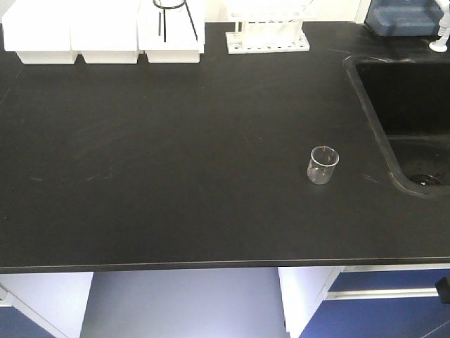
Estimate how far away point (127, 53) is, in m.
0.858
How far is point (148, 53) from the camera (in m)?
0.858
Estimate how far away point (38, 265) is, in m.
0.543
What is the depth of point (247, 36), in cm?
92.0
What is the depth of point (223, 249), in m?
0.561
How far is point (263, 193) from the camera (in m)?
0.631
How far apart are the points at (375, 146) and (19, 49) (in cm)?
84.8
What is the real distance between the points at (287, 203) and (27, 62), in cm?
74.3
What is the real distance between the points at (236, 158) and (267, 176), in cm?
7.6
